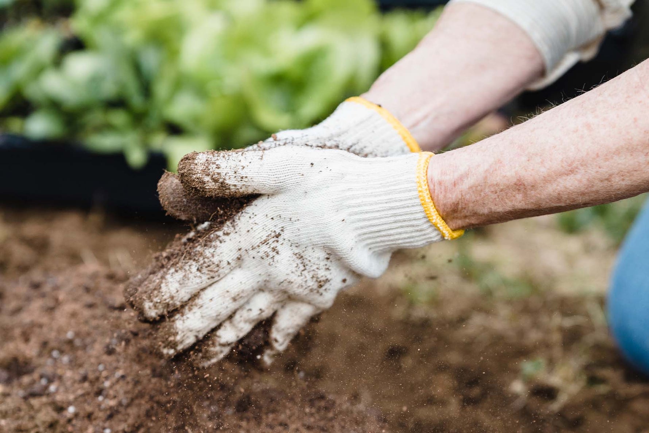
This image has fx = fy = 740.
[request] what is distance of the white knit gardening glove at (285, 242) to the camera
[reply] Its depth is about 50.7 cm.
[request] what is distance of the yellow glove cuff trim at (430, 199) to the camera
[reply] Its depth is about 48.5 cm.
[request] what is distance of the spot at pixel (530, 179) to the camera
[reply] Its depth is about 45.0 cm.
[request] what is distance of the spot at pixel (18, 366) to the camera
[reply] Its depth is about 58.9 cm.
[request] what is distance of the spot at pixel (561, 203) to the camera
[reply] Its depth is about 45.1 cm.
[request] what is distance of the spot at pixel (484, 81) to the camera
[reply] Its depth is about 57.6 cm.
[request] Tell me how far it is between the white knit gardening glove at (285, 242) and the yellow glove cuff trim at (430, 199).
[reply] Roughly 10.3 cm in a straight line.
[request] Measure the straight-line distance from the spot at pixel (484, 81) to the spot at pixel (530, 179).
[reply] It's about 15.1 cm.
